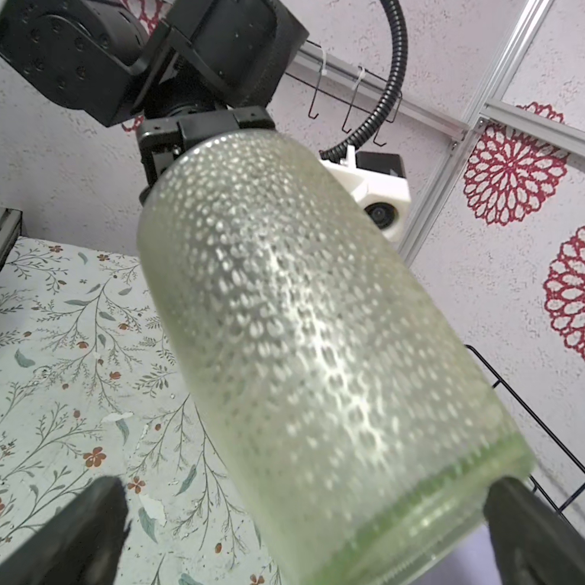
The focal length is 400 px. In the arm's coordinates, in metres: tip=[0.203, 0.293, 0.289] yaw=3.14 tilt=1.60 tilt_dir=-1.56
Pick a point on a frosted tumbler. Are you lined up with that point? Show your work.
Frosted tumbler: pixel (365, 437)
Spot straight below the gripper: (303, 499)
Gap right in the image ≈ 0.006 m
Gap up in the image ≈ 0.001 m
Image right, in the arm's axes = (cos(yaw), sin(yaw)) = (cos(3.14), sin(3.14)) = (-1.000, 0.002)
Image up, in the arm's axes = (-sin(yaw), cos(yaw)) = (-0.002, -1.000)
Move = gap right × image right + gap up × image up = 0.006 × (-1.000, 0.002) + 0.001 × (-0.002, -1.000) = (-0.006, -0.001) m
New position = tip + move = (0.203, 0.293) + (-0.006, -0.001) = (0.197, 0.292) m
Distance to move = √((-0.006)² + (-0.001)²) = 0.006 m
Lined up (within 0.02 m)? 0.006 < 0.02, so yes
